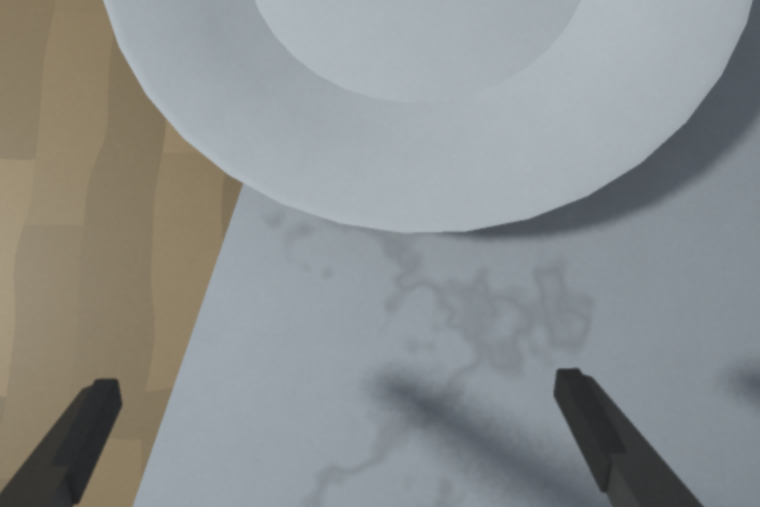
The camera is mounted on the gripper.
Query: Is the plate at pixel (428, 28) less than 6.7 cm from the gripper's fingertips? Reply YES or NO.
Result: NO
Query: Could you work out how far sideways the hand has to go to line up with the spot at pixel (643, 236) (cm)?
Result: 9.6 to the right
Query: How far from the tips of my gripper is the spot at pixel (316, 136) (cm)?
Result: 8.1
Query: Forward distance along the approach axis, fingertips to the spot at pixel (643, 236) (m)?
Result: 0.060
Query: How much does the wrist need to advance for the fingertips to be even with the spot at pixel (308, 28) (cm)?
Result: 9.9
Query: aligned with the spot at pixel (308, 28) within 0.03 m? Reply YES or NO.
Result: NO
